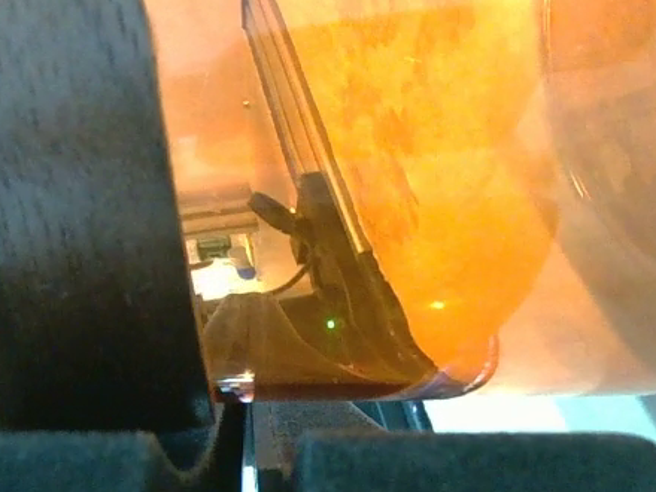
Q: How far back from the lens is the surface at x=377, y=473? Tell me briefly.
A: It's 3.3 centimetres away.
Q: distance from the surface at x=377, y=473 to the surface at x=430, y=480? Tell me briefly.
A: It's about 0.3 centimetres.
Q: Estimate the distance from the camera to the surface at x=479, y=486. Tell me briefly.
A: 3.3 centimetres.
